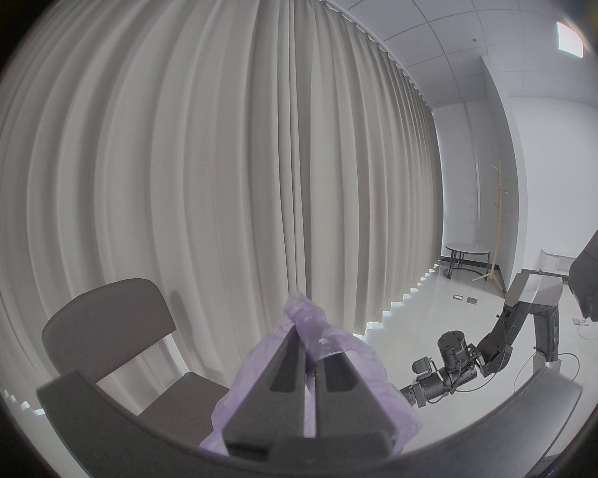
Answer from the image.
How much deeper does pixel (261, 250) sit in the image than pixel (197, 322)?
173 mm.
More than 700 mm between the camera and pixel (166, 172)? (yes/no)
No.
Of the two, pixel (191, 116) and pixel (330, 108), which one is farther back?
Pixel (330, 108).
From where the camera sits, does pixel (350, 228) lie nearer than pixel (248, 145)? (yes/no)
No.
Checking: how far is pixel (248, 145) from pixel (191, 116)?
244 mm.
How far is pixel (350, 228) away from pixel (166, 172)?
870 mm.
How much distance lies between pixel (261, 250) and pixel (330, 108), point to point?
848 mm.
